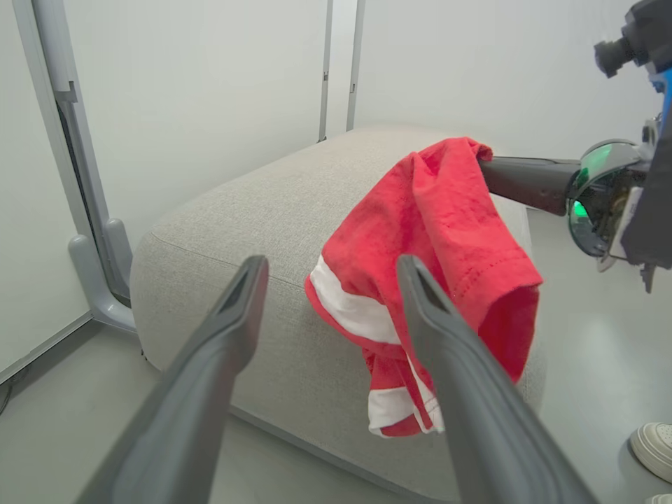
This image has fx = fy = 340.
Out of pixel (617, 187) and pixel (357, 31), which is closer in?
Pixel (617, 187) is in front.
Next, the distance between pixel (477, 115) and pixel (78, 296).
That's roughly 131.0 centimetres.
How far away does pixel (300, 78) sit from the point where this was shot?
The camera is 124.7 centimetres from pixel (300, 78).
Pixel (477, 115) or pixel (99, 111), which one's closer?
It's pixel (99, 111).
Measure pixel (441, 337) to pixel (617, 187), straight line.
Roughly 20.0 centimetres.
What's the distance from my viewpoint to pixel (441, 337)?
Close to 7.1 centimetres.
